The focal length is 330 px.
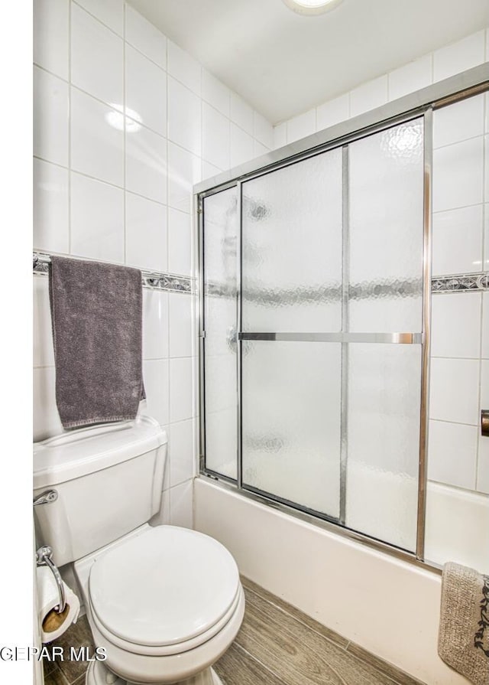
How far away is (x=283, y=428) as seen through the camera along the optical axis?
1.33 metres

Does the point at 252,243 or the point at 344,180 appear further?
the point at 252,243

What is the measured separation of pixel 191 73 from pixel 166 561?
201cm

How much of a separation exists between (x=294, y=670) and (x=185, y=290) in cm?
144

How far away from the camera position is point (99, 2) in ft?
4.06

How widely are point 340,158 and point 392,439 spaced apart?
0.95m

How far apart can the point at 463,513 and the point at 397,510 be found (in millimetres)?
586

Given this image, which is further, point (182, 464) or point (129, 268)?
point (182, 464)

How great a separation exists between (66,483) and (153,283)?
81 centimetres

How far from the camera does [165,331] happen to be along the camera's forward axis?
1472 mm

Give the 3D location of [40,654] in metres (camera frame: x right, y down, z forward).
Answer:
(-0.32, 0.48, 0.52)

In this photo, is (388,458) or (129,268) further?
(129,268)

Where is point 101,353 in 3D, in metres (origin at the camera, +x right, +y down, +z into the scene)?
(-0.51, 0.04, 1.19)

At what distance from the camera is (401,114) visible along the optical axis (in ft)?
3.25

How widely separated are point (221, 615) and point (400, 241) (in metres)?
1.13

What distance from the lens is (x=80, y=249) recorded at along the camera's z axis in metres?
1.18

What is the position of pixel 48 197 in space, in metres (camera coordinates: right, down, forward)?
(-0.65, -0.48, 1.10)

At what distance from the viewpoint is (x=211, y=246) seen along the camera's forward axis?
158 centimetres

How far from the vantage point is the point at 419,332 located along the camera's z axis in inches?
38.8

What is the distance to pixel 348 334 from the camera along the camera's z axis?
1129 mm

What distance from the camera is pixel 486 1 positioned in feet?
4.35
